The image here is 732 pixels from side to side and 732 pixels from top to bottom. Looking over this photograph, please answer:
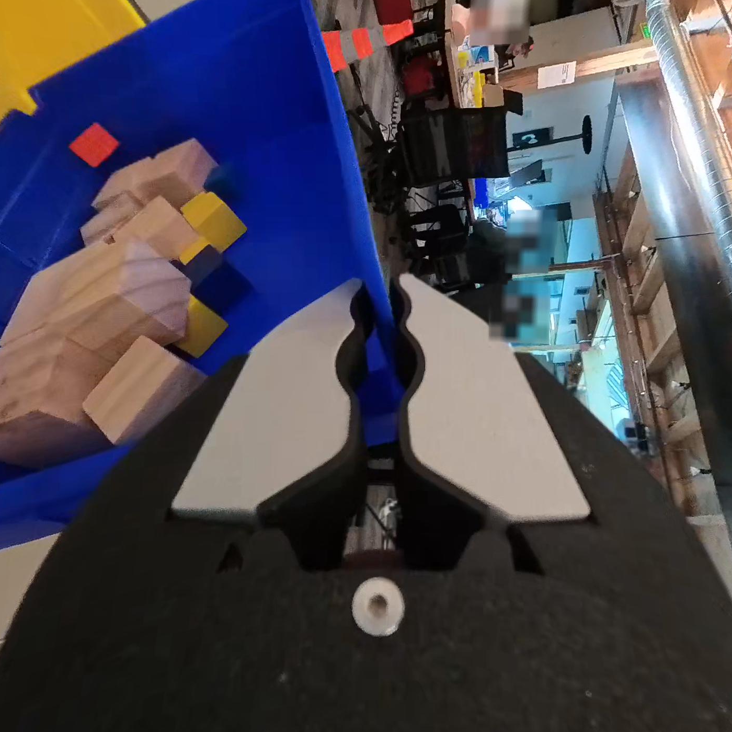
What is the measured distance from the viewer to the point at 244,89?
284 millimetres

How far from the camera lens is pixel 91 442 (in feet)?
0.643

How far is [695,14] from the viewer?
4.010m

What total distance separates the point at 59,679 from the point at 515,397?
76 mm

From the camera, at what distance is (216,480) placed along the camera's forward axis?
71 millimetres

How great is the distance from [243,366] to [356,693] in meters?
0.061

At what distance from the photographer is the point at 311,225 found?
0.807 feet

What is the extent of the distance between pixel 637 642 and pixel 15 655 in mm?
70

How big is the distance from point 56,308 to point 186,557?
0.183 m

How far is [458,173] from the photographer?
262.9cm

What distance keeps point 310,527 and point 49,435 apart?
16.6 centimetres

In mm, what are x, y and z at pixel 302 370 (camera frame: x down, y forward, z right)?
(0, 91, -13)

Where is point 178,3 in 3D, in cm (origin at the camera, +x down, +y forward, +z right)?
(-39.8, 42.2, -20.5)

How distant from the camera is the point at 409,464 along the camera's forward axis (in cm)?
7.3

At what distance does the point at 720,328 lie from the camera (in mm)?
3457

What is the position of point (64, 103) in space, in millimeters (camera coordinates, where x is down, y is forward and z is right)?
(-183, 278, -207)

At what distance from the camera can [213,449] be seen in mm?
76
